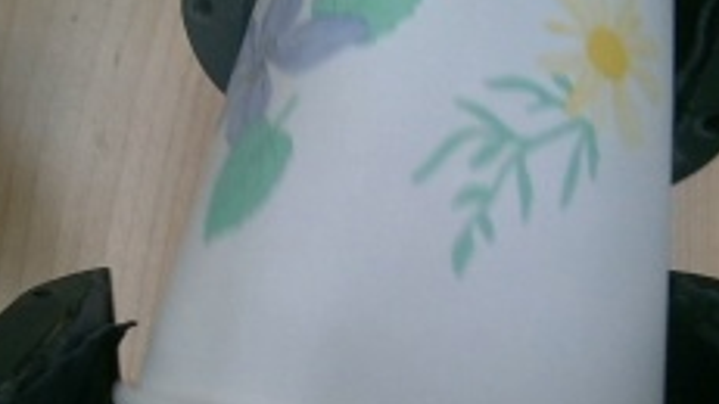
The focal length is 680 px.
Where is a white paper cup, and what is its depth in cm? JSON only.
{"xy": [412, 315], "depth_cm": 6.3}
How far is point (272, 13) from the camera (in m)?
0.076
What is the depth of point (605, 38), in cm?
6.3
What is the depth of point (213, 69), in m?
0.093
